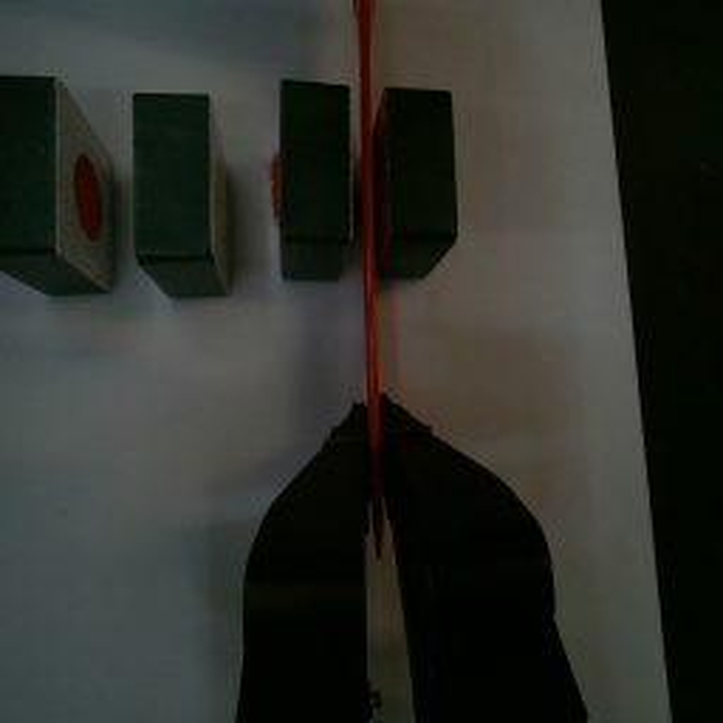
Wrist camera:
**Quick one: depth of point (546, 388)?
A. 15.5cm B. 73.1cm C. 26.0cm D. 43.6cm**
A

**Between point (69, 224) and point (292, 275), how far is it?
A. 4.0cm B. 12.6cm C. 8.6cm D. 5.9cm**
D

**For this image, determine the depth of point (374, 86).
A. 15.1cm B. 26.1cm C. 8.8cm**
A

**Work out how far point (385, 26) is from the camera's viewpoint.
A. 15.3cm B. 27.6cm**
A

**does the camera sit more than 10cm from point (334, 368)
A. Yes B. No**
A

**Point (374, 86) from point (634, 337), distance?
A. 11.7cm B. 7.6cm**
A

**Estimate the camera's range to point (292, 275).
A. 7.3cm B. 13.5cm**
B

